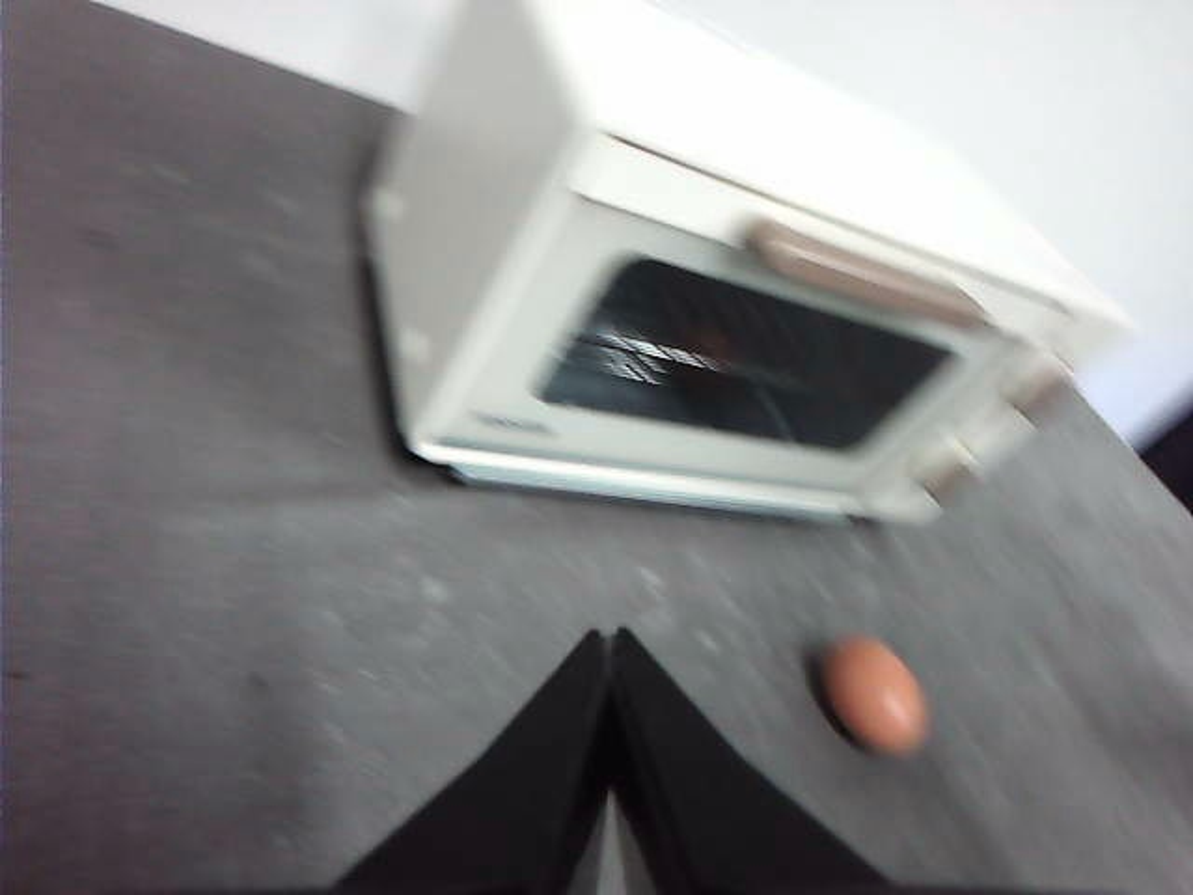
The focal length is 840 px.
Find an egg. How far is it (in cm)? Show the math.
Position in the image: (875, 696)
Edge pixels: (831, 720), (910, 671)
Span in pixels = √((910 - 831)² + (720 - 671)²) = 93 px
Actual span ≈ 4.8 cm
Distance = focal length · actual span / span in pixels = 840 · 4.8 / 93 = 43.4 cm
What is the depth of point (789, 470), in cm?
49.9
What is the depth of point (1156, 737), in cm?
58.5
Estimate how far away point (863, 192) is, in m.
0.384
